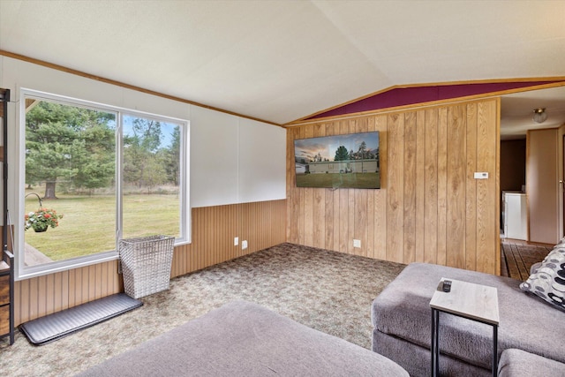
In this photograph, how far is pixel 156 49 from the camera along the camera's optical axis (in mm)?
2348

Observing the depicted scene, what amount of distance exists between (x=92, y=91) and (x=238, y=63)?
4.71ft

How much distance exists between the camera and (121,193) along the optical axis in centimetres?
294

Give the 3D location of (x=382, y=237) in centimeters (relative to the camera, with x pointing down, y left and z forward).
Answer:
(73, -151, 411)

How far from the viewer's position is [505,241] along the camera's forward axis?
5.25m

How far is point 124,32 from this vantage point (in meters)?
2.08

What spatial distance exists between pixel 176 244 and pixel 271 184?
76.8 inches

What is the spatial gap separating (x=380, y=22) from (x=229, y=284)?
2962 mm

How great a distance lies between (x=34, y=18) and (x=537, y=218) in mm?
7275

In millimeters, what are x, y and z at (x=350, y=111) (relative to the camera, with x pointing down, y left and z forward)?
(-1208, -1076, 4301)

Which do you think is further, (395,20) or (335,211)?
(335,211)

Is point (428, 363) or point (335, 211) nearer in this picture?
point (428, 363)

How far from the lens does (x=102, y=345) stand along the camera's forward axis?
2.01 meters

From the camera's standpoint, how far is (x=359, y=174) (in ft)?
13.8

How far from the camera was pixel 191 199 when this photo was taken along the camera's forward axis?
11.5 feet

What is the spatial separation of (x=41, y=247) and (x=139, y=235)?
871mm

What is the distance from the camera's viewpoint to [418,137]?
3.80 metres

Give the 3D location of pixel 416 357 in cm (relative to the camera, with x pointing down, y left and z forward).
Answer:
(100, -79, 162)

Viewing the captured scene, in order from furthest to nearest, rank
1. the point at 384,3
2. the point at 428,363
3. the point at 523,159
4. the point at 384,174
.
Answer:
the point at 523,159 > the point at 384,174 > the point at 384,3 > the point at 428,363

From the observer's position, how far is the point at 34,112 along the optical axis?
7.86 feet

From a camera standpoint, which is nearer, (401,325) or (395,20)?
(401,325)

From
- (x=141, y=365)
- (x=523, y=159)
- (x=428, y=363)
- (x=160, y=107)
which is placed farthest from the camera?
(x=523, y=159)

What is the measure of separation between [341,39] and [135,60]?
1.87 m
